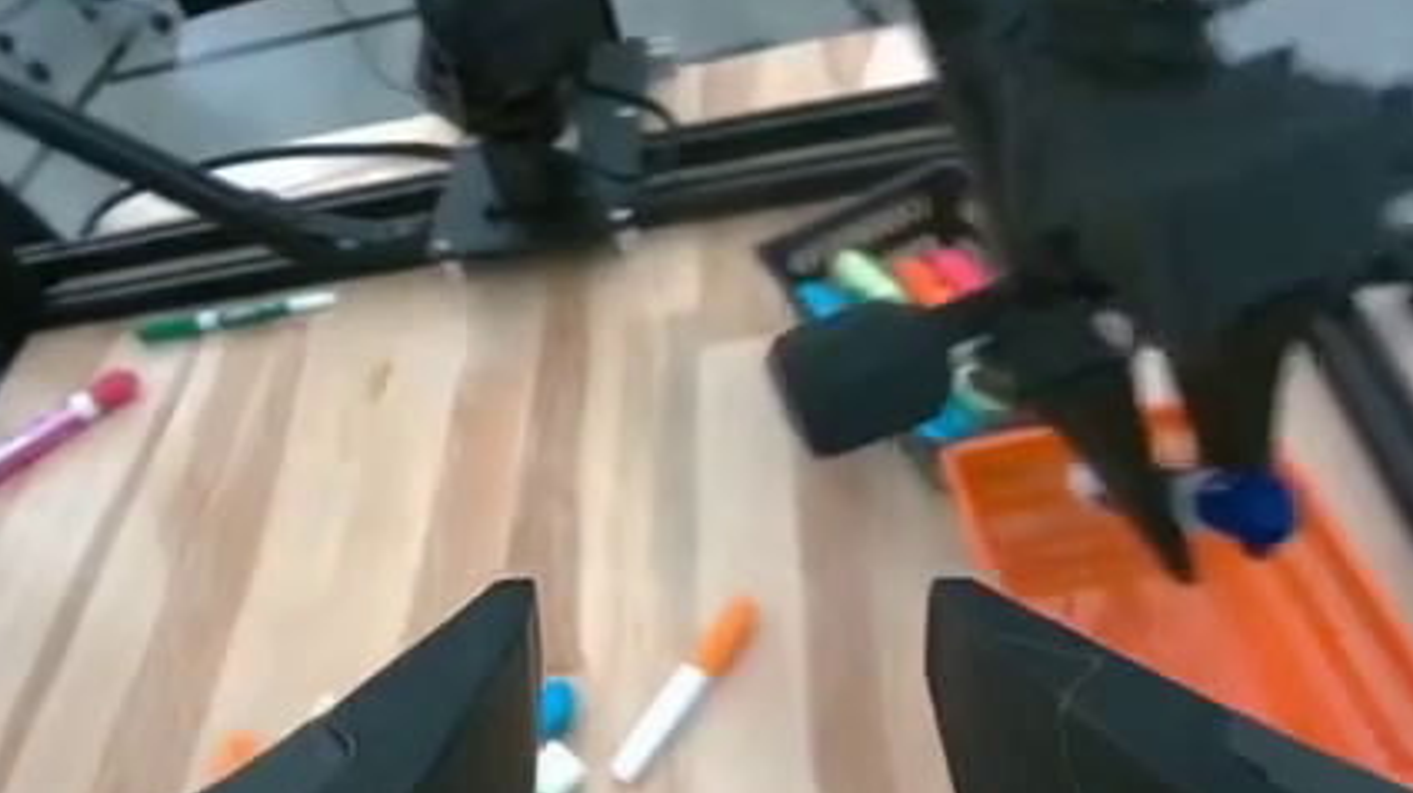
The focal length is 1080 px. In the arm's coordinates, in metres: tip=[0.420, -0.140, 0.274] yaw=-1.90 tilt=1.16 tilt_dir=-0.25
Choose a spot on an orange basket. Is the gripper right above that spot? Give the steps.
Orange basket: pixel (1281, 638)
Going straight down, the gripper lands: below the image
Error right in the image ≈ 0.173 m
Error up in the image ≈ 0.147 m
Image right, in the arm's axes = (cos(yaw), sin(yaw)) = (cos(-1.90), sin(-1.90)) = (-0.323, -0.946)
Image up, in the arm's axes = (-sin(yaw), cos(yaw)) = (0.946, -0.323)
Move = error right * image right + error up * image up = 0.173 * (-0.323, -0.946) + 0.147 * (0.946, -0.323) = (0.083, -0.211) m
New position = tip + move = (0.420, -0.140) + (0.083, -0.211) = (0.503, -0.351) m
Length of the move = sqrt(0.083^2 + (-0.211)^2) = 0.227 m
Lined up (within 0.02 m)? 0.227 >= 0.02, so no
